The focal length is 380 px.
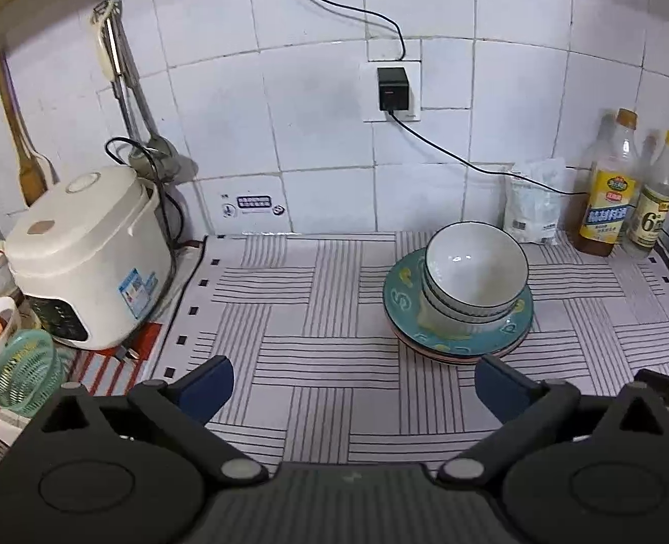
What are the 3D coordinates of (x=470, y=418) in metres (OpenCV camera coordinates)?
(0.151, 0.164, 0.385)

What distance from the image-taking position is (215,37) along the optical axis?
44.7cm

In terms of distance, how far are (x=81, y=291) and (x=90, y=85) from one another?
35.5cm

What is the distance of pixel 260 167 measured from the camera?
1.939 ft

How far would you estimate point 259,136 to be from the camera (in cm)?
55.4

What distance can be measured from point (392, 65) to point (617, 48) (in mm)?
365

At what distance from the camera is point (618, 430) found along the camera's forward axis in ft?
0.19

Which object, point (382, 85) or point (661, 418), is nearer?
point (661, 418)

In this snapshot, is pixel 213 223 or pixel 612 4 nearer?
pixel 612 4

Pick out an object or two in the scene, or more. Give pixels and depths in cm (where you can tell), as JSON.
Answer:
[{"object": "white rice cooker", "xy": [86, 256], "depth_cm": 40.6}, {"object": "green basket", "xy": [28, 373]}, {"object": "striped mat", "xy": [325, 333], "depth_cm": 50.1}, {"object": "teal plate", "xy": [404, 294], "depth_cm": 49.9}]

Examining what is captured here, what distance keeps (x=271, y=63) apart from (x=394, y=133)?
0.681 feet

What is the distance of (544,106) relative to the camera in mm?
473

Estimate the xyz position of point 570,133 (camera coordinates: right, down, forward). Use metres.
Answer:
(0.375, -0.223, 0.494)

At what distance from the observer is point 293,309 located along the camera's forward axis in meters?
0.54

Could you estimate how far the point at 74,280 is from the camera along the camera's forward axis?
1.320ft

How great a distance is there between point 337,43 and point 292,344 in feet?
1.35

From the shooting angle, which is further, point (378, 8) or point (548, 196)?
point (548, 196)

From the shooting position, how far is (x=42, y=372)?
0.41 m
